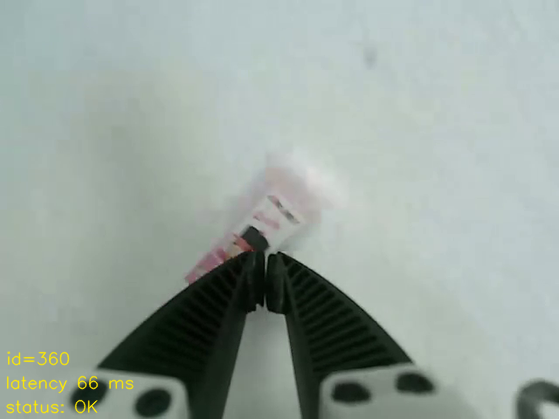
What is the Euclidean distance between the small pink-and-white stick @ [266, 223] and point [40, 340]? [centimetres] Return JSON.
{"answer_cm": 13.4}
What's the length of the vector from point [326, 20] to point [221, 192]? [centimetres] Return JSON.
{"answer_cm": 7.4}
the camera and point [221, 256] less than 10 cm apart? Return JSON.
{"answer": false}
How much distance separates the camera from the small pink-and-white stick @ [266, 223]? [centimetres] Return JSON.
{"answer_cm": 15.4}
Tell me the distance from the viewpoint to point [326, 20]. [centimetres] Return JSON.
{"answer_cm": 13.6}
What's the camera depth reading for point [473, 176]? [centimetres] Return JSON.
{"answer_cm": 13.3}
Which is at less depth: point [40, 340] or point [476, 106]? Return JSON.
{"answer": "point [476, 106]"}
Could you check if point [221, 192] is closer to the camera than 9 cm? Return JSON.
{"answer": false}
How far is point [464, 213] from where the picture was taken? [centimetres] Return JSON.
{"answer_cm": 13.6}
